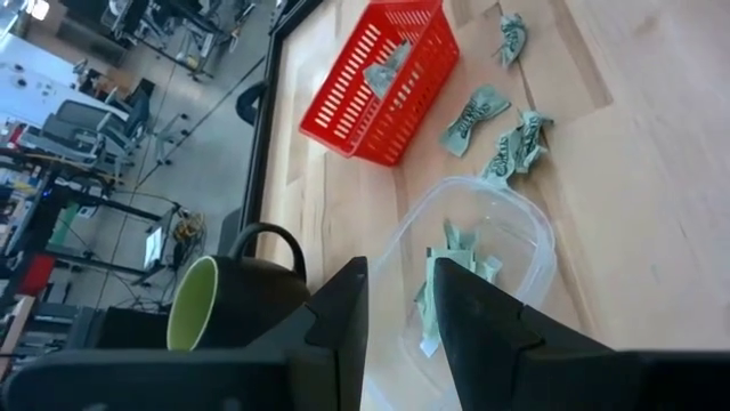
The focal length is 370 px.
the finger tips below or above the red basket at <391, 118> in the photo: below
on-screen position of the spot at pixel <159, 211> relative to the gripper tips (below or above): above
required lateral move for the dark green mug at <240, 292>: left
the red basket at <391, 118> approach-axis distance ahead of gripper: 227 millimetres
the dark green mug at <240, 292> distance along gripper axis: 153 millimetres
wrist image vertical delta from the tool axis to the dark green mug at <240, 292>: down by 105 millimetres
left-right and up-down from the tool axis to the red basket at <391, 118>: right by 9 millimetres; up by 20 millimetres
